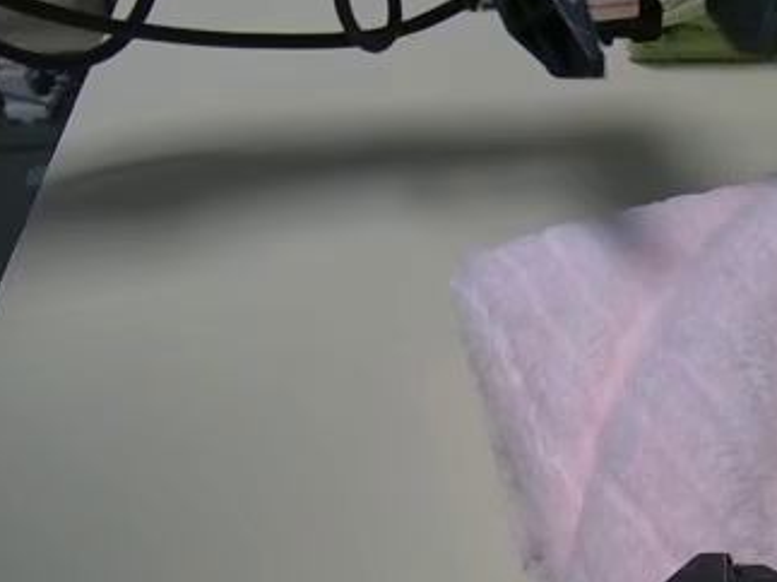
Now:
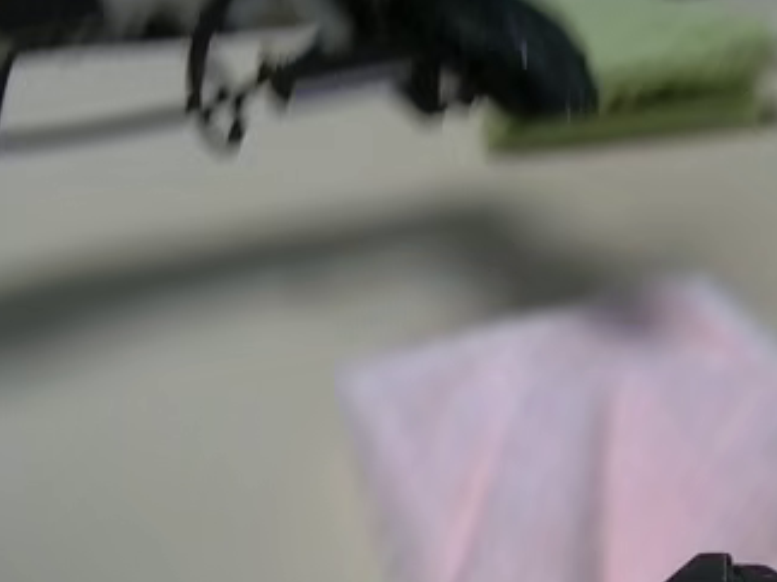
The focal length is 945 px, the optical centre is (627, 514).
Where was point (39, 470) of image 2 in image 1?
[160, 353]
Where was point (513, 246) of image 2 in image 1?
[655, 165]
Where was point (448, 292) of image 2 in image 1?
[585, 207]
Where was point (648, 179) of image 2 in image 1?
out of view
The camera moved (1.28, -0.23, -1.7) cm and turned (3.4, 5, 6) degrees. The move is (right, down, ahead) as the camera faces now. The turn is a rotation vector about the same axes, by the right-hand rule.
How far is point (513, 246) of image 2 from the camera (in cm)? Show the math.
Same point in image 1: (655, 165)
Lens distortion: small
With the camera's turn undone = (655, 165) rotated by (-3.4, -5, -6) degrees = (540, 230)
Disparity in x = 540 - 513 = 27 px
Pixels from centre = 540 - 627 = -87 px
Depth = (focal length * move right - pixels from centre * move ahead) / disparity = (945 * 1.28 - (-87) * (-1.7)) / 27 = (1209.6 - 147.9) / 27 = 1061.7 / 27 = 39.3 cm
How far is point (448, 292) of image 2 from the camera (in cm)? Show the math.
Same point in image 1: (585, 207)
Lens distortion: small
With the camera's turn undone = (585, 207) rotated by (-3.4, -5, -6) degrees = (475, 276)
Disparity in x = 475 - 448 = 27 px
Pixels from centre = 475 - 627 = -152 px
Depth = (focal length * move right - pixels from centre * move ahead) / disparity = (945 * 1.28 - (-152) * (-1.7)) / 27 = (1209.6 - 258.4) / 27 = 951.2 / 27 = 35.2 cm
